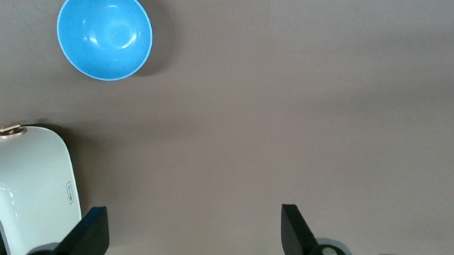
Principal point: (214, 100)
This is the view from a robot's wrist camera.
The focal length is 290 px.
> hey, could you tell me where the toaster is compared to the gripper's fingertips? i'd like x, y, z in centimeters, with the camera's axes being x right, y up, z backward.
(-24.9, -7.7, -23.3)
